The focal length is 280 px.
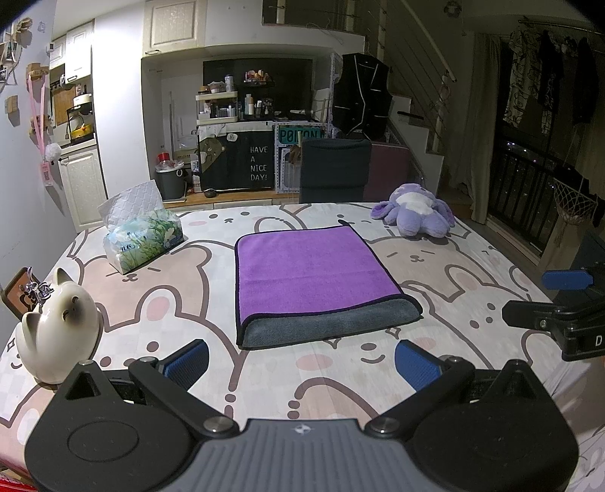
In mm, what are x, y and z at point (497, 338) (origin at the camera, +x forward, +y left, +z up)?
(406, -350, -111)

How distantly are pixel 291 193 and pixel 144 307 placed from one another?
2004mm

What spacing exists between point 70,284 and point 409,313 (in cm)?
54.9

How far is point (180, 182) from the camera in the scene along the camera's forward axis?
211.9 cm

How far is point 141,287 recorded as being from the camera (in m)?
0.48

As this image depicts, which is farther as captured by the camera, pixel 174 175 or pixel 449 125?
pixel 449 125

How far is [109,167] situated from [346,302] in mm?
2277

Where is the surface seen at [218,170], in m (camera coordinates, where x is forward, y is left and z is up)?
(2.134, 0.678, 0.862)

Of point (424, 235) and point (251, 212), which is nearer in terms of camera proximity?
point (424, 235)

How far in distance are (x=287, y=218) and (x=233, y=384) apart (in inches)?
19.38

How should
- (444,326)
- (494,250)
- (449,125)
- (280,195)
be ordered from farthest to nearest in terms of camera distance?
(449,125) > (280,195) > (494,250) > (444,326)

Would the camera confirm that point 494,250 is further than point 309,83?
No

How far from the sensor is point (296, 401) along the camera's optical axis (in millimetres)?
324

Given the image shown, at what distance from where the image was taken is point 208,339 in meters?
0.40

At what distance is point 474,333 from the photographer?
416 mm

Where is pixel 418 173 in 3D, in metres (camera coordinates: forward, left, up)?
(2.369, -1.097, 0.959)

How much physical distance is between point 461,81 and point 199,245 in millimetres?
3194

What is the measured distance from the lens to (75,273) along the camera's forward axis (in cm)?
50.2

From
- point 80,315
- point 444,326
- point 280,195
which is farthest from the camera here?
point 280,195

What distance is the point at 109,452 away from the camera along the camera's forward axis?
0.04 meters

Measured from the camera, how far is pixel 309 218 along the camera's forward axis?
739 millimetres

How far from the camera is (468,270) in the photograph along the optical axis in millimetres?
575

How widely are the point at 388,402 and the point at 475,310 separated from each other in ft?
0.92
